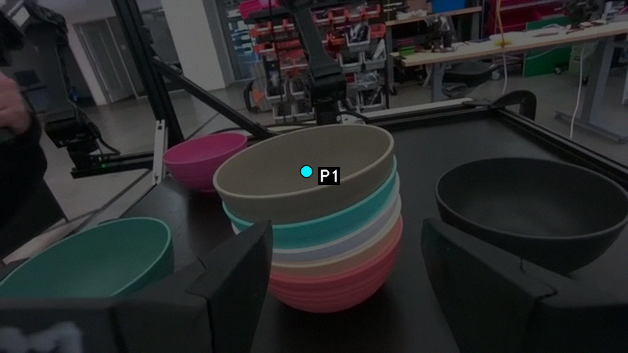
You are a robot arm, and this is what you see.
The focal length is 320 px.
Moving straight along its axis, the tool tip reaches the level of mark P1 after 22 cm.
